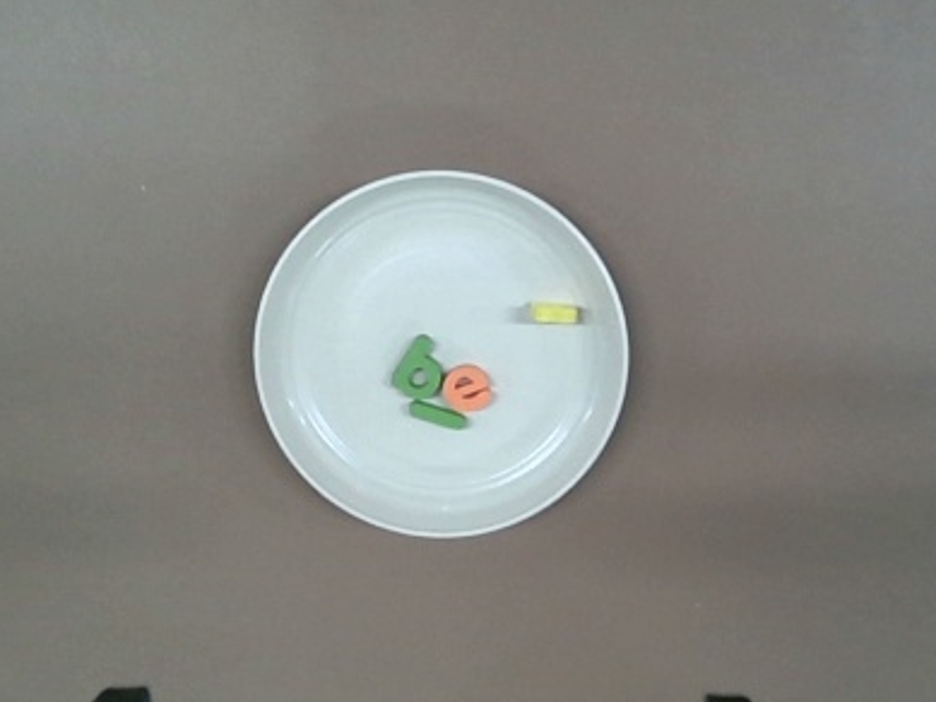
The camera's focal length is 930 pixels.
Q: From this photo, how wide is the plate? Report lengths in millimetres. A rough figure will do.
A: 198 millimetres
